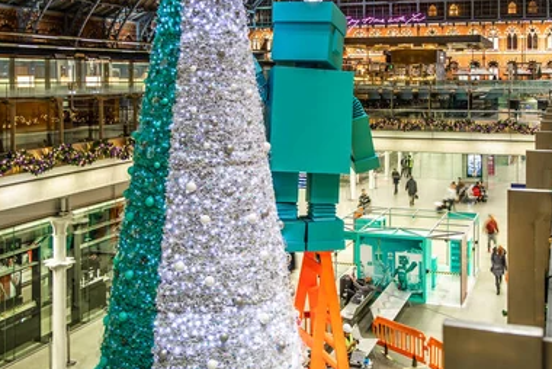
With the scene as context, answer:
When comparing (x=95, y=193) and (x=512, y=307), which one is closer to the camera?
(x=512, y=307)

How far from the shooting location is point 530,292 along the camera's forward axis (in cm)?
222

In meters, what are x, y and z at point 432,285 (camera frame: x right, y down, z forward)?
(4.08, 2.63, 17.80)

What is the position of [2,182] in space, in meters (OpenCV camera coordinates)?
(-5.03, -0.05, 12.83)

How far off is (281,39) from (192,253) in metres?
3.17

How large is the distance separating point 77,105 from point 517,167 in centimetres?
2450

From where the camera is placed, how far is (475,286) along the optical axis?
720 inches

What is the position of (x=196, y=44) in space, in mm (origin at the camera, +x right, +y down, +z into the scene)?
(-483, -858, 4150)

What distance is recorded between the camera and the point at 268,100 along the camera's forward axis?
6581 millimetres

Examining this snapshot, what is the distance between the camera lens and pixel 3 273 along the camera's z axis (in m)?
15.2

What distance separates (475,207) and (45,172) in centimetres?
2019

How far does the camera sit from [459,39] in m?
35.2

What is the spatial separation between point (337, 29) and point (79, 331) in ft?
40.5

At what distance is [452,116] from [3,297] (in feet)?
57.2

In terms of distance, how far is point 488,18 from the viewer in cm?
5610

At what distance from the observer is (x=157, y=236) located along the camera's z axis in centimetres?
401

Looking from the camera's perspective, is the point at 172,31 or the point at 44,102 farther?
the point at 44,102

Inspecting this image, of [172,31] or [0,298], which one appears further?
[0,298]

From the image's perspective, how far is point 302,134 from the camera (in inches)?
256

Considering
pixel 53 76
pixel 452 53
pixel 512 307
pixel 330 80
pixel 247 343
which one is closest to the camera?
pixel 512 307

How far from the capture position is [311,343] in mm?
7568

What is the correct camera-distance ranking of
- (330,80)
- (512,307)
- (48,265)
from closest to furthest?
(512,307), (330,80), (48,265)

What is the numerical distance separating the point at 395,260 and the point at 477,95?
568 inches
